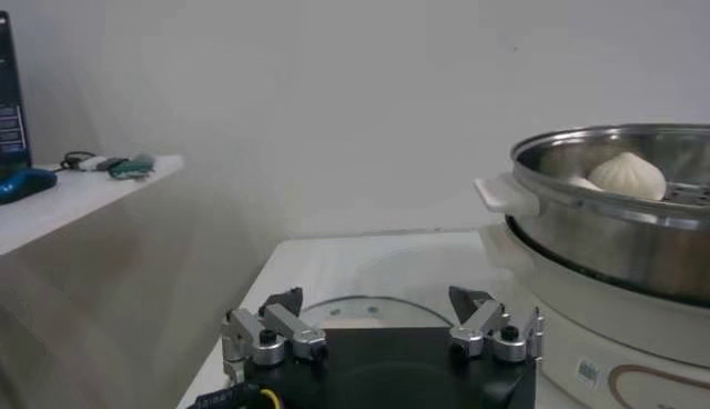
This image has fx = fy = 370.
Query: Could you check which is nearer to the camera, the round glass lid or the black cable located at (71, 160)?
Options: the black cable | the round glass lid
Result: the round glass lid
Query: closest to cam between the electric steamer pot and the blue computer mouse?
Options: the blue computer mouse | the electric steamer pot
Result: the electric steamer pot
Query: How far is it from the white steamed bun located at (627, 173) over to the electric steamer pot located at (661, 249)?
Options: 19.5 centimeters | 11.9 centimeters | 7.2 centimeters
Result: 19.5 centimeters
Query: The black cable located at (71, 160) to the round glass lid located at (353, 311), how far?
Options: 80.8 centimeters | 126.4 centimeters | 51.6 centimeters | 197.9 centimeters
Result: 51.6 centimeters
